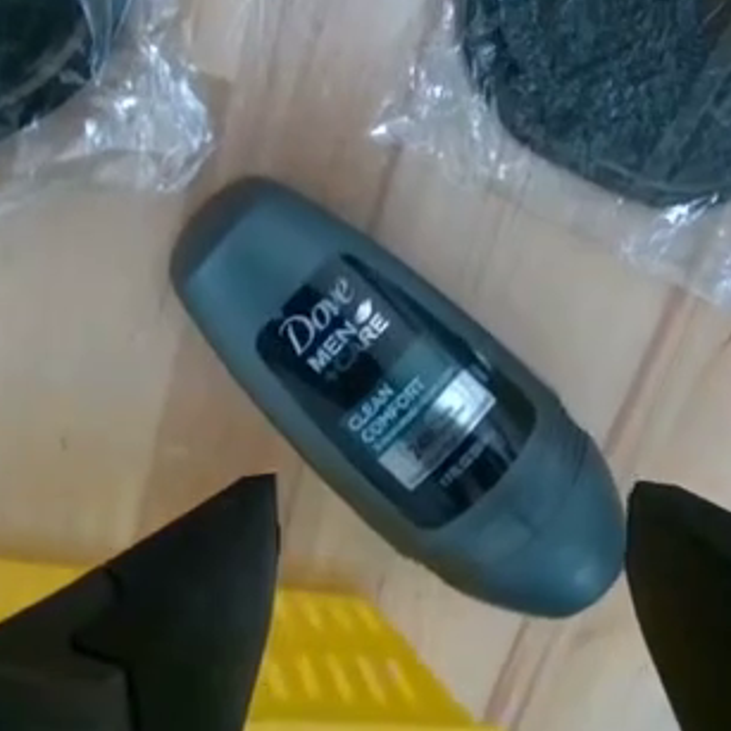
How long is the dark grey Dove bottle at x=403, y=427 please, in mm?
I make the dark grey Dove bottle at x=403, y=427 about 113 millimetres.
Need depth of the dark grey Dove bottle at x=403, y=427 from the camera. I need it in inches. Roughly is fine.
Depth: 6 inches.
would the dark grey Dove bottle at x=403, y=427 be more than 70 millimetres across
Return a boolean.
False
